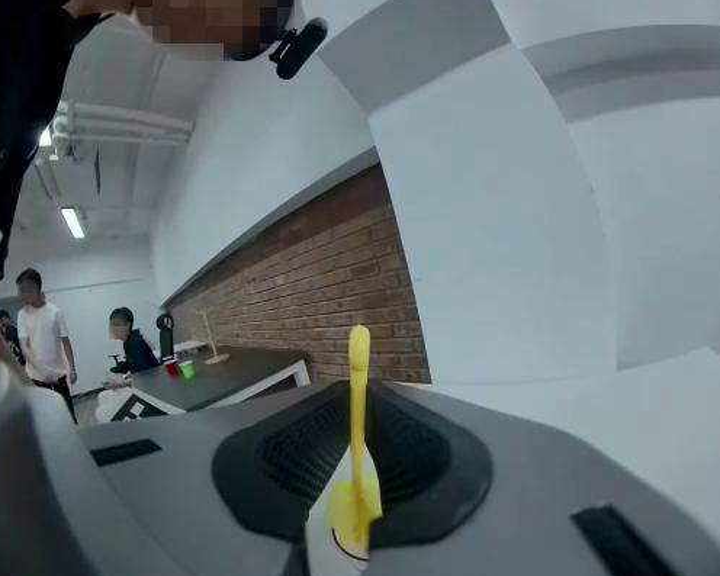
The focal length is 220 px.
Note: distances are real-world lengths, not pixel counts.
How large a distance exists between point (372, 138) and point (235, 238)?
0.89 metres

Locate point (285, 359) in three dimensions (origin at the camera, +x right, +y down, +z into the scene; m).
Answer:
(-0.367, 0.354, 1.037)

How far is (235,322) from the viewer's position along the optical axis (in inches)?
60.00

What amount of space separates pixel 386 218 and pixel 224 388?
0.90m

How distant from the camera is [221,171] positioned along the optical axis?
1096 mm

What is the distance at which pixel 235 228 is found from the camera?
3.446 feet

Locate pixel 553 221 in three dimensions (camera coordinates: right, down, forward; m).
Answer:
(0.347, -0.114, 0.306)

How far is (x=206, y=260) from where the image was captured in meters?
1.37

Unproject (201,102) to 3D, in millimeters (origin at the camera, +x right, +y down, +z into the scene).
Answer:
(-1418, -1613, 1298)

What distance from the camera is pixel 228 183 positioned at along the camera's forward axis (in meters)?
1.05

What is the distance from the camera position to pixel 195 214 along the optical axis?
1.43 metres

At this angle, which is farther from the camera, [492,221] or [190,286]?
[190,286]

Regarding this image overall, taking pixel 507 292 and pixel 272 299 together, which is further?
pixel 272 299

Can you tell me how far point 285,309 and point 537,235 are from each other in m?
1.08

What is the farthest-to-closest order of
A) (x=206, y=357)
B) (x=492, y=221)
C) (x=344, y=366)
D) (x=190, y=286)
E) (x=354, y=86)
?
(x=190, y=286) → (x=206, y=357) → (x=344, y=366) → (x=354, y=86) → (x=492, y=221)

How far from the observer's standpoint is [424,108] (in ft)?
1.29

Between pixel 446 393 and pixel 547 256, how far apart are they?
0.35 meters

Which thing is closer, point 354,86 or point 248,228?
point 354,86

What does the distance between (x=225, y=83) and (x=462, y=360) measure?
205.1cm

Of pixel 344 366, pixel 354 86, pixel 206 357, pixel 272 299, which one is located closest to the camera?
pixel 354 86

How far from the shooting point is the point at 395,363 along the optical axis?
2.580 feet

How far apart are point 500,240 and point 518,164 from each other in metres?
0.15

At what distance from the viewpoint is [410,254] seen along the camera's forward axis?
491mm
